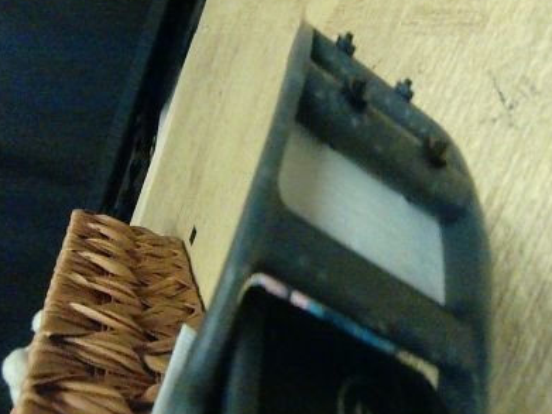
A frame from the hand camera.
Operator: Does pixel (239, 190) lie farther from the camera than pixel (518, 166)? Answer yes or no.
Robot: yes
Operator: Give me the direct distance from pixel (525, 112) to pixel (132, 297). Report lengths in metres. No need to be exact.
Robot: 0.20
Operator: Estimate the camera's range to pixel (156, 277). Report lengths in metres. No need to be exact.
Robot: 0.25
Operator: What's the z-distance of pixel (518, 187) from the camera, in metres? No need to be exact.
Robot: 0.10
